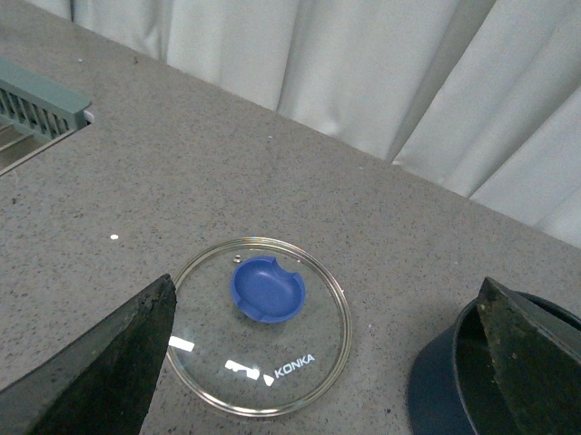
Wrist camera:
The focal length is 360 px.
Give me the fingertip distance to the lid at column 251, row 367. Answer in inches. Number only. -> 8.7
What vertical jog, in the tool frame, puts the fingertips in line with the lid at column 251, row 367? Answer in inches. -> down: 7.2
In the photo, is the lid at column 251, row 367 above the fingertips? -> no
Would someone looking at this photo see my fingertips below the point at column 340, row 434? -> no
